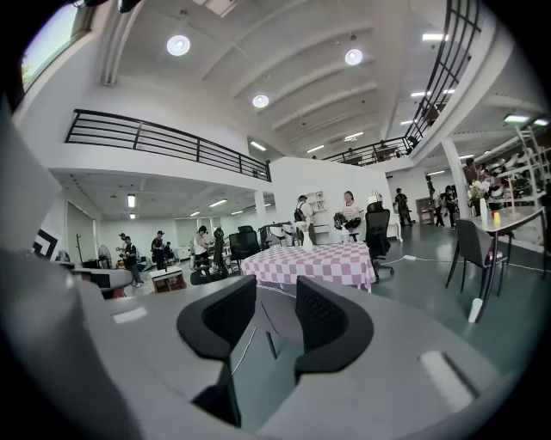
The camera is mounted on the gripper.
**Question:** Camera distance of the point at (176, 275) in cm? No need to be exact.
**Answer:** roughly 198 centimetres

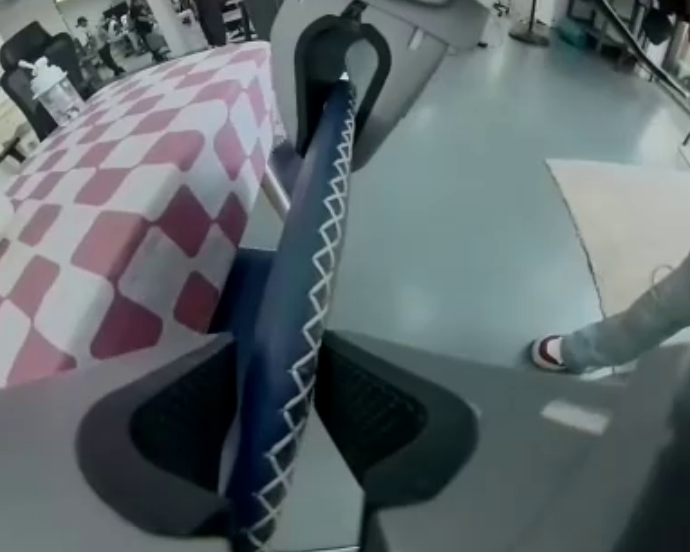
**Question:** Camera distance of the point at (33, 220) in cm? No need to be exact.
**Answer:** roughly 22 centimetres

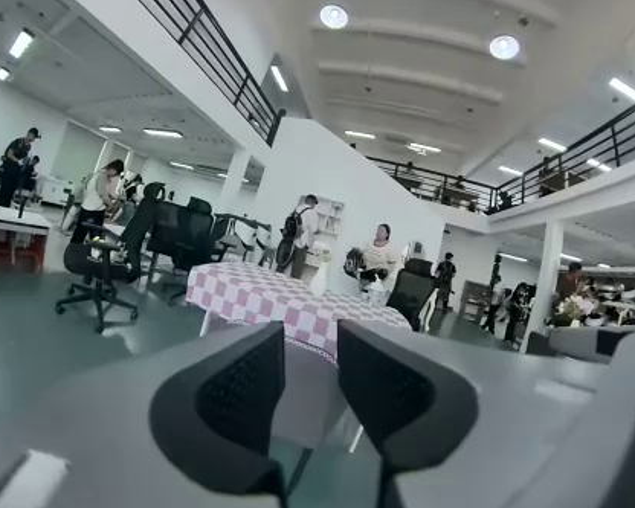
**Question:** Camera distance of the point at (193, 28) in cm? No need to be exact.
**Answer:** roughly 191 centimetres

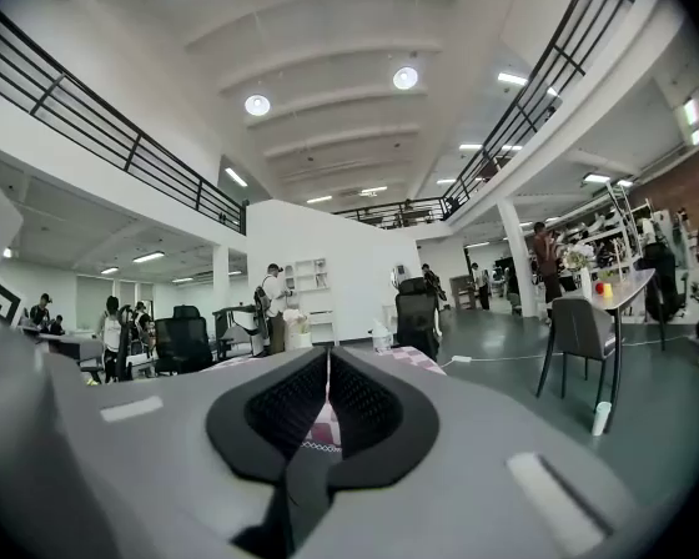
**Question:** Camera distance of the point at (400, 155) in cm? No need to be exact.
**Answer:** roughly 582 centimetres

